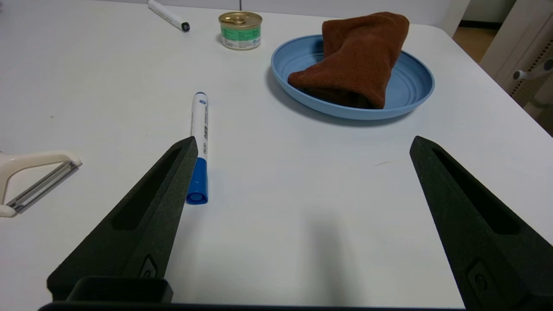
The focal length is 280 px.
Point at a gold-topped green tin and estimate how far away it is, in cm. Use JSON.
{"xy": [239, 30], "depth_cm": 40.9}
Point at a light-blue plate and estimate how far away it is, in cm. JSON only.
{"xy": [414, 81], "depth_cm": 36.3}
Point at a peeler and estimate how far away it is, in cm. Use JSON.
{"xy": [34, 176], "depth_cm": 23.3}
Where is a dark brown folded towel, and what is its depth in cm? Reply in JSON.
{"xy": [354, 58], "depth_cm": 32.0}
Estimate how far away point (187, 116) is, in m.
0.31
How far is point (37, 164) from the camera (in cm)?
24.0
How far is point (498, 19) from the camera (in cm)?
294.1
